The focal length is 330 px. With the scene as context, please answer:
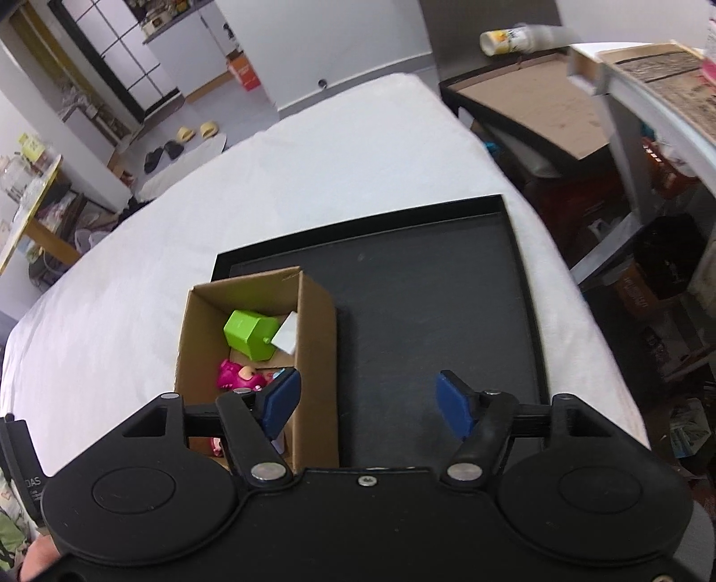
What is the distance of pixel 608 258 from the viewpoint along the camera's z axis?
20.23 inches

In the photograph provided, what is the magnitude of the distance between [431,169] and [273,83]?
126.9 centimetres

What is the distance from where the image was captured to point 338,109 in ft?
1.966

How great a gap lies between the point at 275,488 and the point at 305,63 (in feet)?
5.276

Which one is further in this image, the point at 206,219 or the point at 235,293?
the point at 206,219

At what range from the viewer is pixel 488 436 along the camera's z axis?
0.229ft

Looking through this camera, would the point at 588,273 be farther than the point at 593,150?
Yes

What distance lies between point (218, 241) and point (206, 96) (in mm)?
2245

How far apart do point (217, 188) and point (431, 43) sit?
56.7 cm

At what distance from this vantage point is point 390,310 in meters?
0.372

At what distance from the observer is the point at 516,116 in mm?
443

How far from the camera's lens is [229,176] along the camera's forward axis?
61.0 centimetres

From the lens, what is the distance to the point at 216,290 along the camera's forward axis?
35.7 cm

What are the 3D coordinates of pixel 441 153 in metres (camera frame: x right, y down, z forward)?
(0.110, -0.225, 0.457)

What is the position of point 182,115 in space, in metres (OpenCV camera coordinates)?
(-1.387, -1.387, 1.888)

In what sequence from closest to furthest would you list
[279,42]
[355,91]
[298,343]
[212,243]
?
[298,343]
[212,243]
[355,91]
[279,42]

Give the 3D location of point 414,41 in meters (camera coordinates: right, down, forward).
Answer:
(0.209, -1.197, 1.164)

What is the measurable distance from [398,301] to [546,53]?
0.698m

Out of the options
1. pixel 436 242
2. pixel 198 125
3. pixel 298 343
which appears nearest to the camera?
pixel 298 343

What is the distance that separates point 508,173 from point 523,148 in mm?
50

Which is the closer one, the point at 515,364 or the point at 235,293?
the point at 515,364

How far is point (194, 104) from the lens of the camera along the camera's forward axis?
1.947m

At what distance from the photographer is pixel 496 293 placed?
344mm
